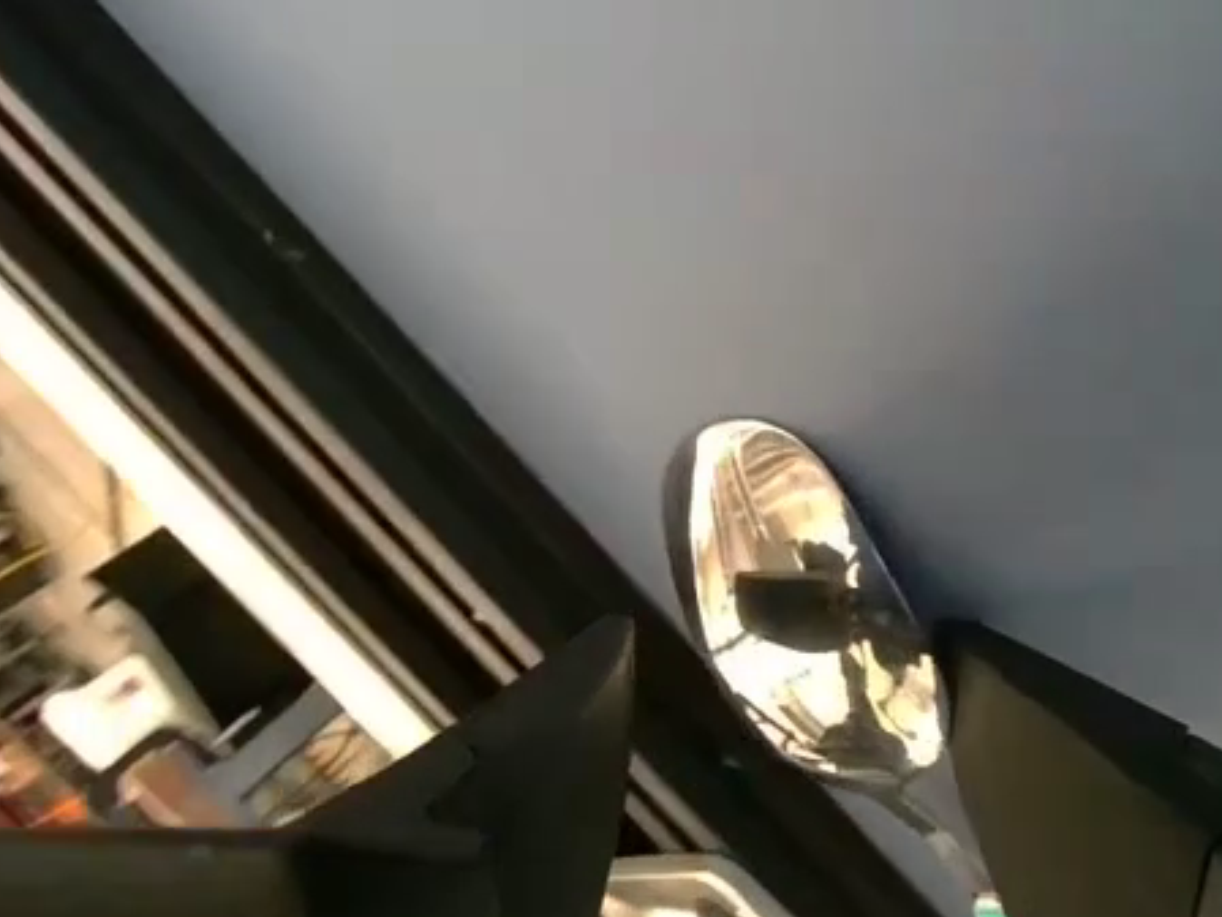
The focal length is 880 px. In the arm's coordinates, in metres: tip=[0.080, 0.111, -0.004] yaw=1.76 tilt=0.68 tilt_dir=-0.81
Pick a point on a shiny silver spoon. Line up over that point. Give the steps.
Shiny silver spoon: at (809, 632)
Going straight down, the gripper lands at: (786, 651)
Error right in the image ≈ 0.003 m
Error up in the image ≈ 0.005 m
Image right, in the arm's axes = (cos(yaw), sin(yaw)) = (cos(1.76), sin(1.76)) = (-0.188, 0.982)
Image up, in the arm's axes = (-sin(yaw), cos(yaw)) = (-0.982, -0.188)
Move = error right × image right + error up × image up = 0.003 × (-0.188, 0.982) + 0.005 × (-0.982, -0.188) = (-0.005, 0.002) m
New position = tip + move = (0.080, 0.111) + (-0.005, 0.002) = (0.075, 0.113) m
Length of the move = √((-0.005)² + 0.002²) = 0.005 m
Lined up before moving (within 0.02 m)? 0.005 < 0.02, so yes
